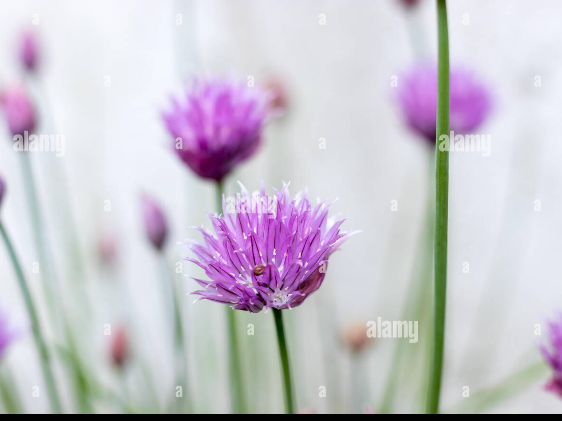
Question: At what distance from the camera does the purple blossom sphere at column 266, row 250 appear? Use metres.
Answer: Somewhere near 0.139 m.

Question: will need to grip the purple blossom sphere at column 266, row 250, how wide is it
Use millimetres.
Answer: Approximately 32 mm.

